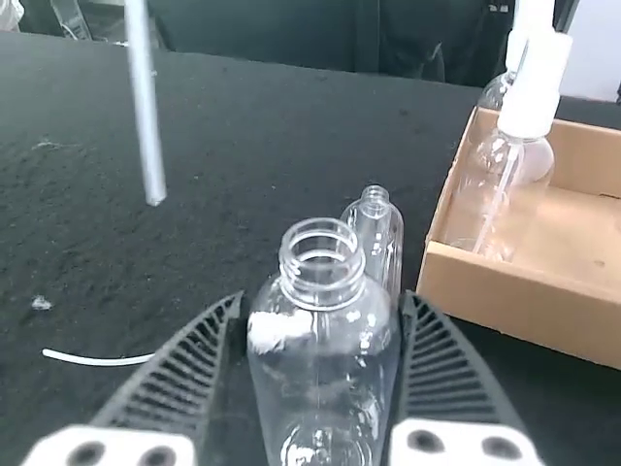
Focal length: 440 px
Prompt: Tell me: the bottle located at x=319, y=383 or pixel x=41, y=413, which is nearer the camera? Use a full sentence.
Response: The nearer to the camera, of the bottle located at x=319, y=383 and pixel x=41, y=413, is the bottle located at x=319, y=383.

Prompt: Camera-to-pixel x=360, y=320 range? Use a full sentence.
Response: Relative to the camera, pixel x=360, y=320 sits at a depth of 11.3 centimetres.

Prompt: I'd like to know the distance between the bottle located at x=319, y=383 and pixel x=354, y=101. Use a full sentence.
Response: The bottle located at x=319, y=383 and pixel x=354, y=101 sit about 36.1 centimetres from each other.

